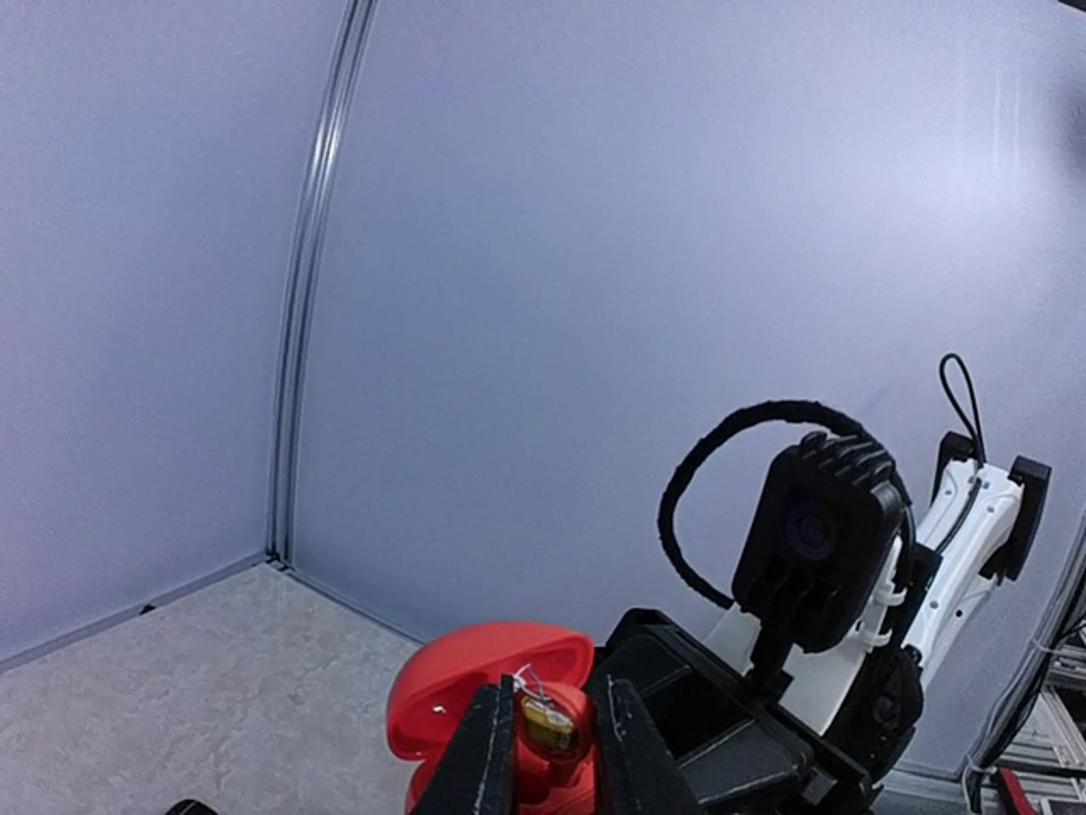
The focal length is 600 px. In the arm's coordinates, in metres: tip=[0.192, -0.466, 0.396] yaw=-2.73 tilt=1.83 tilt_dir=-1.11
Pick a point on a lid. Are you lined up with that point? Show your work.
Lid: at (438, 680)
Going straight down, the gripper lands at: (552, 704)
Offset right in the image ≈ -0.020 m
Offset up in the image ≈ 0.007 m
Image right, in the arm's axes = (cos(yaw), sin(yaw)) = (cos(-2.73), sin(-2.73)) = (-0.916, -0.400)
Image up, in the arm's axes = (-sin(yaw), cos(yaw)) = (0.400, -0.916)
Move = offset right · image right + offset up · image up = -0.020 · (-0.916, -0.400) + 0.007 · (0.400, -0.916) = (0.021, 0.002) m
Goal = tip + move = (0.192, -0.466) + (0.021, 0.002) = (0.213, -0.464) m
Distance to move = √(0.021² + 0.002²) = 0.021 m
Lined up (within 0.02 m)? 0.021 ≥ 0.02, so no
